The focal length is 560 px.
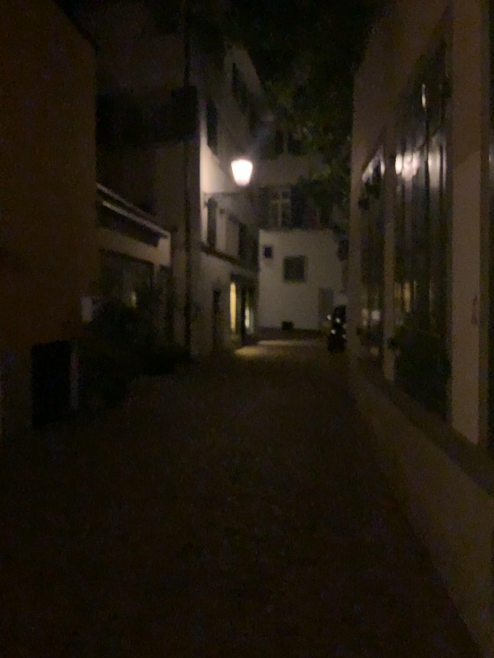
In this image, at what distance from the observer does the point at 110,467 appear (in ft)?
16.3

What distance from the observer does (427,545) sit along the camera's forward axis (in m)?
3.31

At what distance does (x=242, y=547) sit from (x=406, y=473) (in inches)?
53.3

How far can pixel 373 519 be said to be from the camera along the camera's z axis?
3.84 metres

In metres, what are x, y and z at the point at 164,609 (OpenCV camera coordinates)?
(-0.41, 1.44, 2.79)

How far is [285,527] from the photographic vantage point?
3766 millimetres

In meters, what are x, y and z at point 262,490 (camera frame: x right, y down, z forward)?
(0.13, 1.36, 4.47)

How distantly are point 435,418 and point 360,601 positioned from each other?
1.05 m

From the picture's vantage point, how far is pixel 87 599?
289 centimetres

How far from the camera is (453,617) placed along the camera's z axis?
2648 mm

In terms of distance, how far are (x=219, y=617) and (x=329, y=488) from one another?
1.97 metres

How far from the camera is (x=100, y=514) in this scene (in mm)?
3969

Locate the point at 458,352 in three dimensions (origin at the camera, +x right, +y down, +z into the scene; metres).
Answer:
(1.08, 0.15, 2.83)

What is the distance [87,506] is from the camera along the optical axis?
4.10m

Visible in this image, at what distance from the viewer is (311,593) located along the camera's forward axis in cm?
290
